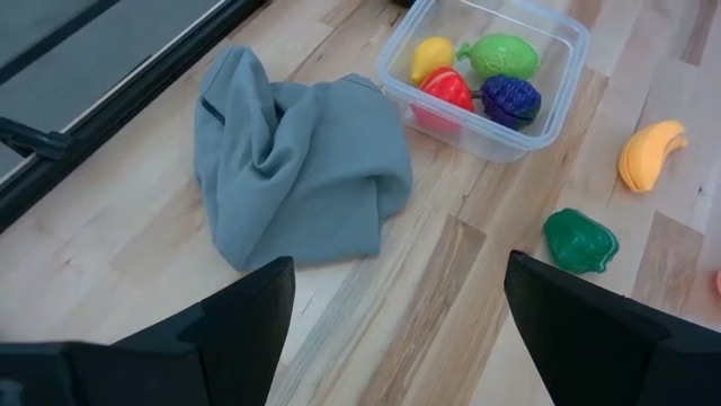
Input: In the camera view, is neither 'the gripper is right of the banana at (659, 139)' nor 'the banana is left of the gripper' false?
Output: no
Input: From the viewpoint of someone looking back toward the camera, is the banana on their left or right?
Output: left
